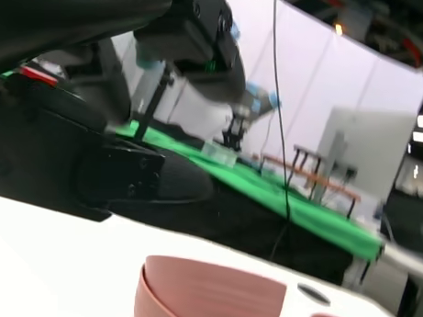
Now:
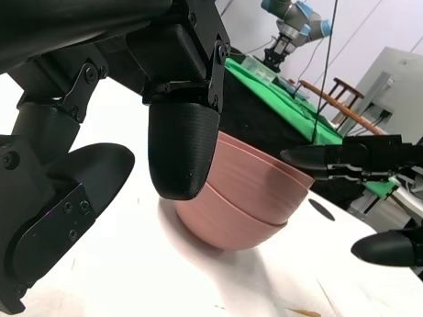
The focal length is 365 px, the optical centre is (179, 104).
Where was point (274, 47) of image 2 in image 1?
[230, 127]
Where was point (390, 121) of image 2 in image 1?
[357, 178]
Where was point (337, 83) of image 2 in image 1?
[297, 151]
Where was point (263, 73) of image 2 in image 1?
[225, 156]
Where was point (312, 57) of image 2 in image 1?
[268, 130]
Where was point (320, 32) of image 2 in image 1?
[270, 105]
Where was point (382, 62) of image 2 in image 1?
[333, 123]
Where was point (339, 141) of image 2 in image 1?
[316, 212]
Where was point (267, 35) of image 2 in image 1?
[221, 117]
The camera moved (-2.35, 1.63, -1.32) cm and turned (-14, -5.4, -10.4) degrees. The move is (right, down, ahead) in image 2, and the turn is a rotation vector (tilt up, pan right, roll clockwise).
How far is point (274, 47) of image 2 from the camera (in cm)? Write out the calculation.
Match in image 1: (230, 127)
Lens distortion: small
With the camera's turn undone = (230, 127) rotated by (14, 5.4, 10.4) degrees = (270, 50)
Disparity in x = 270 - 274 = -4 px, too small to triangulate
Depth by eye ~ 144.9 cm
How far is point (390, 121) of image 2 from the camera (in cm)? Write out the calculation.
Match in image 1: (357, 178)
Lens distortion: small
With the camera's turn undone = (357, 178) rotated by (14, 5.4, 10.4) degrees = (387, 124)
Disparity in x = 387 - 390 = -3 px, too small to triangulate
Depth by eye ~ 151.6 cm
